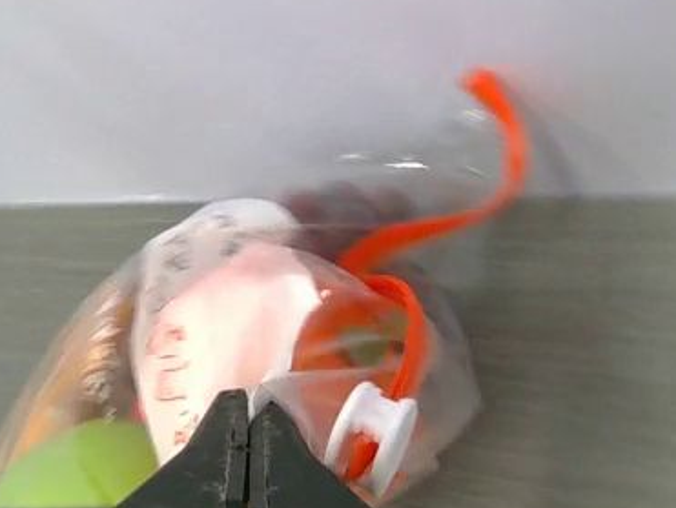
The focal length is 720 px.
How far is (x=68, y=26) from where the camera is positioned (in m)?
0.29

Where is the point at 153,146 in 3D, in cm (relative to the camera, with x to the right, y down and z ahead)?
(-9.7, -5.6, 37.3)

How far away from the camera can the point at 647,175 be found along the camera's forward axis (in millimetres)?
290

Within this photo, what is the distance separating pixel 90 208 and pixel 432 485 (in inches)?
11.64

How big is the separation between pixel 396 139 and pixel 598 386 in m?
0.13

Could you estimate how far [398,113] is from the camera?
294 mm

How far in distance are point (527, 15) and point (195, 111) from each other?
157 mm

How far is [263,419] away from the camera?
12.0 cm

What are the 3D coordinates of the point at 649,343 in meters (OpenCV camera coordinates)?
(0.115, 0.034, 0.275)

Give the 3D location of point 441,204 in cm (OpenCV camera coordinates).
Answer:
(4.7, -2.2, 34.2)

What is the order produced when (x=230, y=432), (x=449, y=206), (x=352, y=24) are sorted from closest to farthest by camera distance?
(x=230, y=432)
(x=352, y=24)
(x=449, y=206)

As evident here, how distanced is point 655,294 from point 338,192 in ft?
0.51

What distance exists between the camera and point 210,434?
0.11 meters

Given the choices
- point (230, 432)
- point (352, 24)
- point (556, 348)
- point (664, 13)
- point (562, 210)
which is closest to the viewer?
point (230, 432)

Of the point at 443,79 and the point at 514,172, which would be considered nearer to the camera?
the point at 443,79

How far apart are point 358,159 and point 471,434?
0.13m

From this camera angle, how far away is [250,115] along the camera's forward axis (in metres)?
0.32

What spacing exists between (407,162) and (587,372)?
0.388 ft

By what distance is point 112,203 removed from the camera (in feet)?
1.49

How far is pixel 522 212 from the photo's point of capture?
0.32m

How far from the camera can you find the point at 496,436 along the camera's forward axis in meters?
0.28

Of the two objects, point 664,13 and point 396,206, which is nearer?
point 664,13
